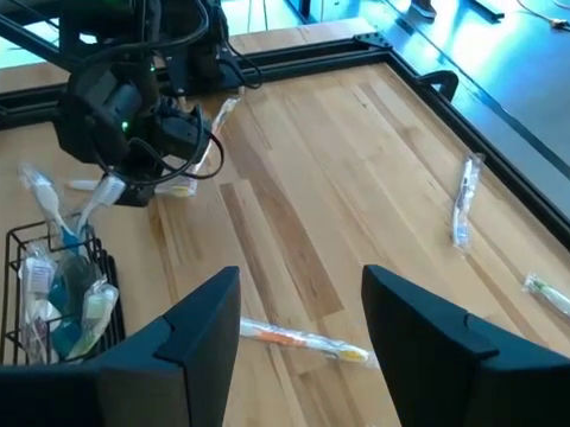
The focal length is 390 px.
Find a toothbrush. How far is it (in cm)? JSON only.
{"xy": [109, 190], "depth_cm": 38.5}
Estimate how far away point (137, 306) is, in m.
0.434
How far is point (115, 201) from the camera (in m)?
0.411
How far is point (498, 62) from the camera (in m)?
2.396
